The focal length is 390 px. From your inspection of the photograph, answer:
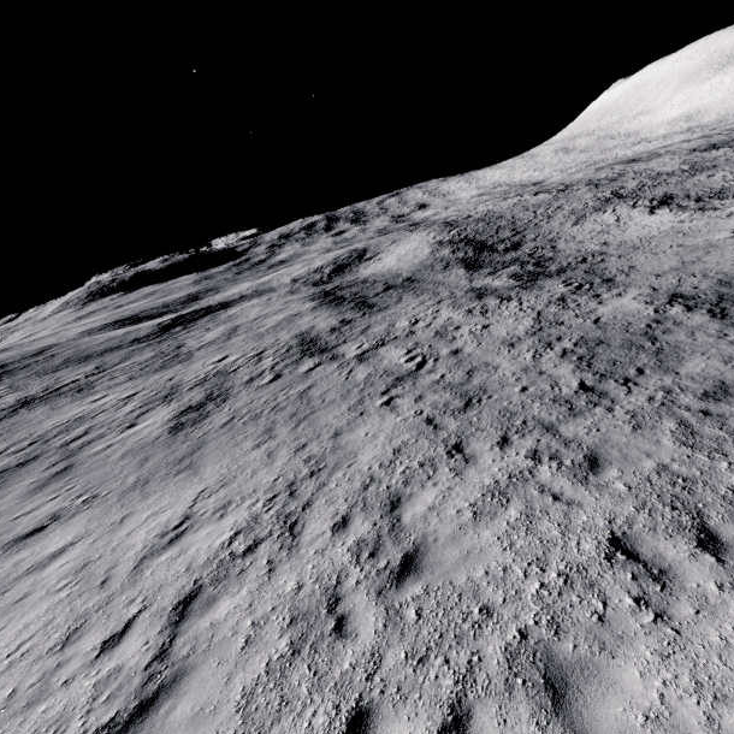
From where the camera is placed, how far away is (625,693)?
3.81 meters

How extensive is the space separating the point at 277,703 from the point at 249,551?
329 cm

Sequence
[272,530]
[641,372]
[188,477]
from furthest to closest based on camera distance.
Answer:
[188,477] > [641,372] > [272,530]

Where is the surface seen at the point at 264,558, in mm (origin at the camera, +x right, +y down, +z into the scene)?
(-1962, 3657, 7443)

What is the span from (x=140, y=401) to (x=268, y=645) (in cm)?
2023

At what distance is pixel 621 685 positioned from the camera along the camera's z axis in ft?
12.8

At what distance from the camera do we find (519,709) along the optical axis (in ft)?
13.0

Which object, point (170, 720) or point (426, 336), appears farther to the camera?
point (426, 336)

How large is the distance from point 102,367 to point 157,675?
34480mm

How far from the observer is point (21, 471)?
16.8 meters

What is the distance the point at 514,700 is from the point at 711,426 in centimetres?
665

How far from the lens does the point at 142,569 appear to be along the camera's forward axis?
27.0 ft

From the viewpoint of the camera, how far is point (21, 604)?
8.31 m

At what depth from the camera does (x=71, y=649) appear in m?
6.68

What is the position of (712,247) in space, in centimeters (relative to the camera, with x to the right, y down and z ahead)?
(2009, -697, 2199)

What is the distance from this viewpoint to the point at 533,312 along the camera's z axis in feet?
60.6

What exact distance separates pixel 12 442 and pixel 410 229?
67143mm

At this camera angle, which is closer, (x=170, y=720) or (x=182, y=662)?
(x=170, y=720)

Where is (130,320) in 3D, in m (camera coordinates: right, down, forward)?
(-43.53, -8.62, 71.37)

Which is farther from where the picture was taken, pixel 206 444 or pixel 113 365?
pixel 113 365

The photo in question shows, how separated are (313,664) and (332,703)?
61cm

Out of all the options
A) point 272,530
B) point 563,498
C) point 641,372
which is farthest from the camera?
point 641,372

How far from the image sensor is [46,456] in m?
17.7
